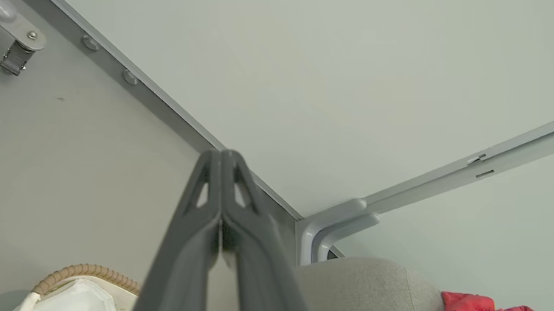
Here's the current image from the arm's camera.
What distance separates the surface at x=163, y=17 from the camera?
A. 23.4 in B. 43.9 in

A

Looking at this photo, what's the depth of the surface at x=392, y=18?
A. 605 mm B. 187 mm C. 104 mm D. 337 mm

A

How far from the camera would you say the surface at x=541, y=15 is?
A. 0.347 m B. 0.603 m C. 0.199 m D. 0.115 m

B

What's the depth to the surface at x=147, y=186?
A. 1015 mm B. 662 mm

B

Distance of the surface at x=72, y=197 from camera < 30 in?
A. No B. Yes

B

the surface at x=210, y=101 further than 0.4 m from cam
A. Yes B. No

A

